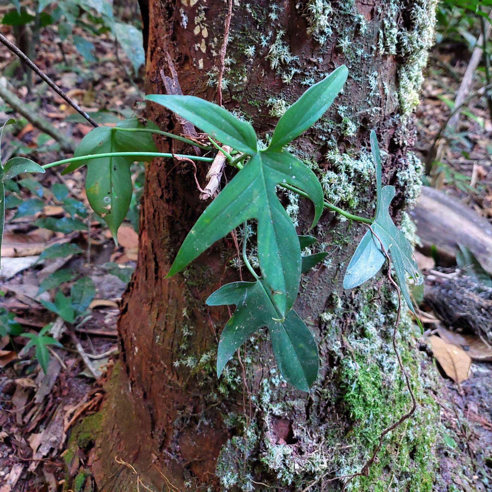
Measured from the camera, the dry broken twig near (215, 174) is 46 cm away.
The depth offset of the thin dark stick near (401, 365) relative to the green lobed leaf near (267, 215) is 8 cm.
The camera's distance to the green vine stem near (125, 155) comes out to 49 cm.
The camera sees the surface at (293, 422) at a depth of 57 cm.
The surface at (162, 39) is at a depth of 58 cm.
